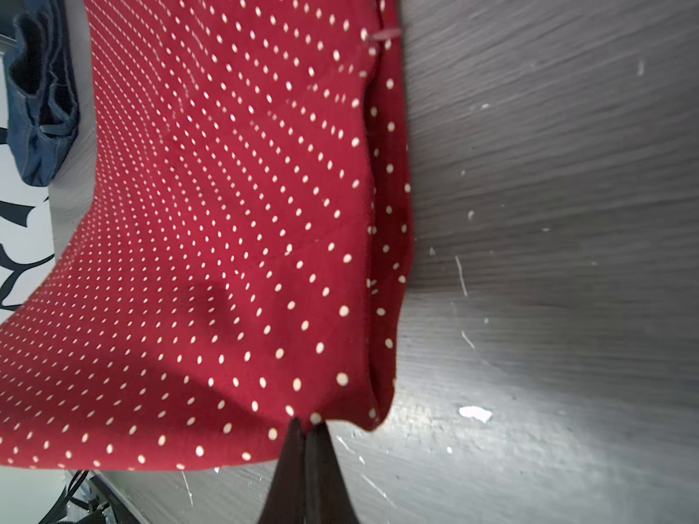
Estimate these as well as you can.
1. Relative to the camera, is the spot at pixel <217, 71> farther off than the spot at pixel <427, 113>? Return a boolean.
true
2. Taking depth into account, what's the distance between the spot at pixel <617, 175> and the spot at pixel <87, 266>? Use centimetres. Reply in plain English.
It's about 39.4 centimeters.
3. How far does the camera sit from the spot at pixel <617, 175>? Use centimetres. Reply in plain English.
I'd say 11.1 centimeters.
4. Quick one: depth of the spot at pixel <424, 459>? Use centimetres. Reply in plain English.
Roughly 14.9 centimeters from the viewpoint.
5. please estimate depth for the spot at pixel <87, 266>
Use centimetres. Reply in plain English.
The camera is 27.0 centimeters from the spot at pixel <87, 266>.
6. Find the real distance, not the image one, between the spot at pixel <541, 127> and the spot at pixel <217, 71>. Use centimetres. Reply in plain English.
Looks like 20.2 centimeters.
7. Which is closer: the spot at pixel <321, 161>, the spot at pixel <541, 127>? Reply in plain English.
Looks like the spot at pixel <541, 127>.
